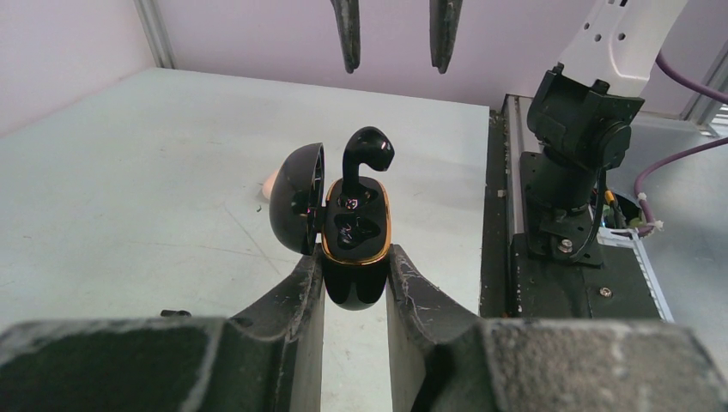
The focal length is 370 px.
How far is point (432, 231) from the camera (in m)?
0.402
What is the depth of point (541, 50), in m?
0.614
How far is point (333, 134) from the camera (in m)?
0.562
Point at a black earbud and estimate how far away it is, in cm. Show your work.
Pixel: (370, 150)
Edges: (343, 205), (380, 130)
Apparent span = sqrt((380 - 343)**2 + (205 - 130)**2) = 84 px
Real span ~ 3.2 cm
Depth = focal length * real span / apparent span = 370 * 3.2 / 84 = 14.1 cm
